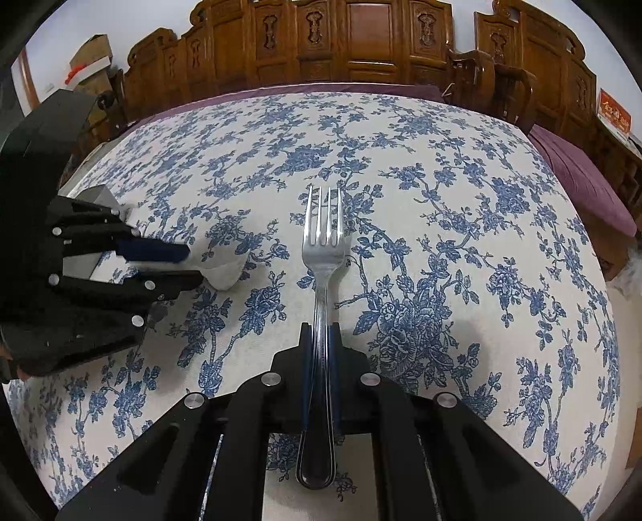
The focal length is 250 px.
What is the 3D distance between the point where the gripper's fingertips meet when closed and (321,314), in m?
0.014

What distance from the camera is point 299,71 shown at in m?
0.848

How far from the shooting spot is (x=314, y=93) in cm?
41.3

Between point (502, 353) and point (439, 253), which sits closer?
point (502, 353)

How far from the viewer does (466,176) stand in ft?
0.707

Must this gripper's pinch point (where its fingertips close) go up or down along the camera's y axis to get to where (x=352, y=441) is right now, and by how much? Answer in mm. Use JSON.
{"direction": "down", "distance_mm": 53}

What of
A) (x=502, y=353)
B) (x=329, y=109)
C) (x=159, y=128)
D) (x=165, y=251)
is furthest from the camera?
(x=159, y=128)

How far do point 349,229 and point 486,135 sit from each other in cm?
31.3

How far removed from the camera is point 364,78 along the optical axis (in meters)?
0.803

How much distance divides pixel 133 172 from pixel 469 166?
0.518 metres

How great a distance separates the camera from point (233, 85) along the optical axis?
3.128 feet

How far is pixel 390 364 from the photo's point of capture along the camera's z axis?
0.127 metres

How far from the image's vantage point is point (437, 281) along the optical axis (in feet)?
0.503

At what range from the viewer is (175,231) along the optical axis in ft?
0.689

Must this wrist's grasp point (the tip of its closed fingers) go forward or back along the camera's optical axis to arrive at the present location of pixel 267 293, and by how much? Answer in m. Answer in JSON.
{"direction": "forward", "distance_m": 0.032}

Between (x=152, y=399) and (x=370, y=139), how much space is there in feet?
1.107

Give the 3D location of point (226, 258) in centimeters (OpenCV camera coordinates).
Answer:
(-7.3, -0.9, 18.3)

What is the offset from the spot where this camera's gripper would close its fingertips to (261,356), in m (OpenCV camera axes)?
(-0.036, 0.014, 0.008)

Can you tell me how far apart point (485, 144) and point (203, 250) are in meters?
0.379

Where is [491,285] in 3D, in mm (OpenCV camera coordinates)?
(122, 11, 146)

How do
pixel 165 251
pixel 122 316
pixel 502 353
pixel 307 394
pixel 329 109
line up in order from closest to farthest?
pixel 307 394 → pixel 122 316 → pixel 502 353 → pixel 165 251 → pixel 329 109

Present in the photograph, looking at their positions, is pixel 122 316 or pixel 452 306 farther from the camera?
pixel 452 306

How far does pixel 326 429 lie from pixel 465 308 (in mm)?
115

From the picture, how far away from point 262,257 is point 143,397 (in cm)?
13.9

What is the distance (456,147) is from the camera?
25.3cm

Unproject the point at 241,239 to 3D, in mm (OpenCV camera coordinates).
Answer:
(-63, -25, 192)
